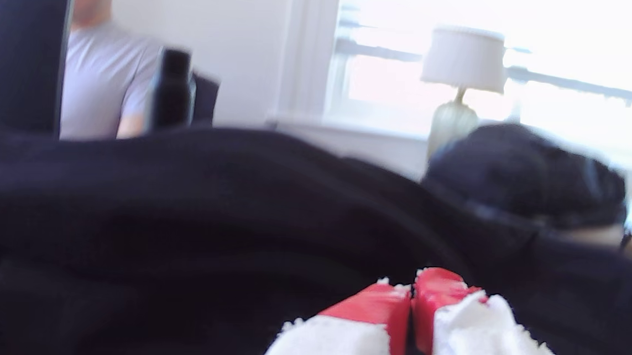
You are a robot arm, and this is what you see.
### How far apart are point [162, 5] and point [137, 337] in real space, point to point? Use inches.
52.0 in

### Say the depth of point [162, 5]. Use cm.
158.1 cm

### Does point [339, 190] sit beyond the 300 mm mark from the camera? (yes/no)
yes

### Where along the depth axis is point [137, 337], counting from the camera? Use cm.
39.4 cm

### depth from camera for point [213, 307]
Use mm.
405 mm

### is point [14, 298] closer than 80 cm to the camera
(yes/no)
yes

